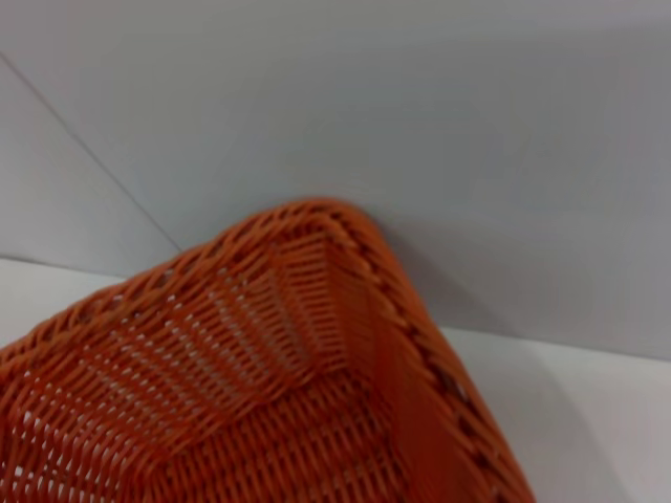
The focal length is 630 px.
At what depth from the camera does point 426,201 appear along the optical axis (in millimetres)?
247

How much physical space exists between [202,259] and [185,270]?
1.0 centimetres

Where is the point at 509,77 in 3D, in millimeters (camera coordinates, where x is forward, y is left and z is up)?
(185, -48, 51)

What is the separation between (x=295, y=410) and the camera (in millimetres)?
321

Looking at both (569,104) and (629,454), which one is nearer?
(569,104)

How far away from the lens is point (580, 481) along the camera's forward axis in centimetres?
28.2

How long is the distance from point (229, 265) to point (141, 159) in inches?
2.56

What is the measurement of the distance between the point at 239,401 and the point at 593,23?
0.789 feet

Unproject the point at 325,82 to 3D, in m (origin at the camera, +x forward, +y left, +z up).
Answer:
(0.210, 0.006, 0.056)

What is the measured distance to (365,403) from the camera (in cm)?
31.0

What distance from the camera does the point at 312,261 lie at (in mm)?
278

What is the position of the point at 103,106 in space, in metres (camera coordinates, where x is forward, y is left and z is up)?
(0.262, 0.098, 0.060)

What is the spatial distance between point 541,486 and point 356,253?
13.8 cm

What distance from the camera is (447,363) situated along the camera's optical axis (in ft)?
0.692

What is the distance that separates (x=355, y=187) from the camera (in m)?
0.254

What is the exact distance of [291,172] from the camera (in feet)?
0.850

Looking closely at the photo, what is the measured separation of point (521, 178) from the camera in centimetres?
22.0

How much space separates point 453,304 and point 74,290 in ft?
0.862

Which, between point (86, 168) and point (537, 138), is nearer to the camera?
point (537, 138)

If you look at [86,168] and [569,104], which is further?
[86,168]

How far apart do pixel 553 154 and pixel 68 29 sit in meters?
0.173
